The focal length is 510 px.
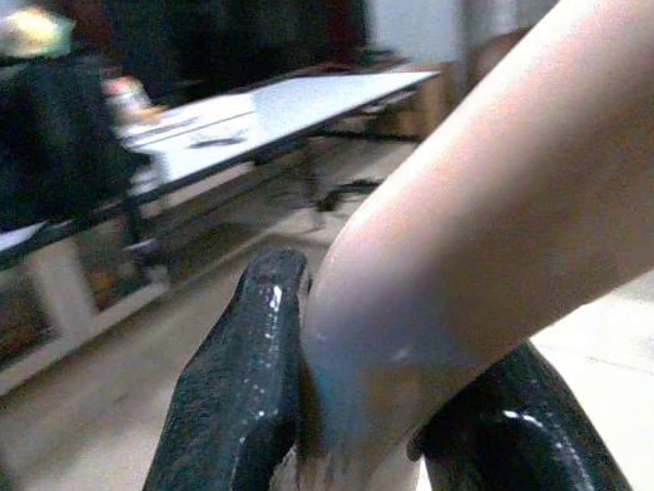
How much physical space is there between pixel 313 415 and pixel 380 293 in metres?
0.02

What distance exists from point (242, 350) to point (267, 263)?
0.068 ft

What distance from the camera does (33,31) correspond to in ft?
2.57

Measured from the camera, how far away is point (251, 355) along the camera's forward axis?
0.209ft

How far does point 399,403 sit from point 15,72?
0.87m

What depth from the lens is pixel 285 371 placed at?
6.2 centimetres

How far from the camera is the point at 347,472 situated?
74mm

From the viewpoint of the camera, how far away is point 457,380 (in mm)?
63

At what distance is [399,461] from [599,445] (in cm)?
2.6

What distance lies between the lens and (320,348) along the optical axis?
63mm

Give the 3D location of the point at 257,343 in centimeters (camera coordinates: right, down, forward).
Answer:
(-0.9, 1.2, 6.6)

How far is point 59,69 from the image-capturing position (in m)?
0.76

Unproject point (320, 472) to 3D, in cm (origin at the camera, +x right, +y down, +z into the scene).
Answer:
(-0.1, 3.2, 7.4)

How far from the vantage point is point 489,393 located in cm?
6.3

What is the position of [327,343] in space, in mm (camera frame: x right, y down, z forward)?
(0, 12, 63)

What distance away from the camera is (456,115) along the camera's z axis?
62mm
